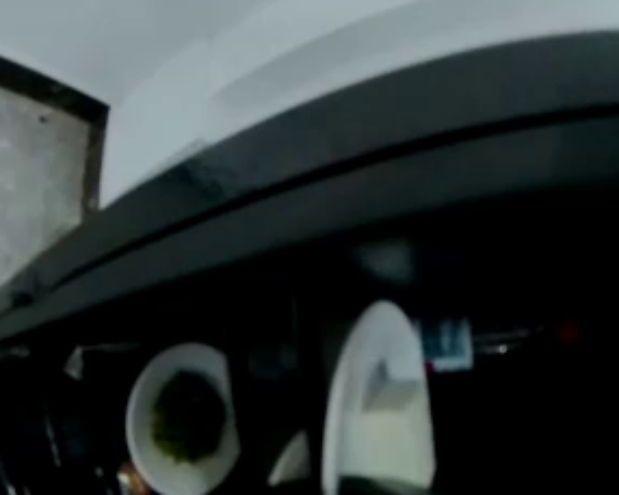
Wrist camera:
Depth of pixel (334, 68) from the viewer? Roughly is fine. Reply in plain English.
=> 53 centimeters, roughly.
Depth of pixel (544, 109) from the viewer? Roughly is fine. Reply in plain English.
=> 5 centimeters, roughly.
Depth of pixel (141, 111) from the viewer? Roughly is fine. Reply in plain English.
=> 64 centimeters, roughly.
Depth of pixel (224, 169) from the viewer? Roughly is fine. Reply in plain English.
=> 8 centimeters, roughly.
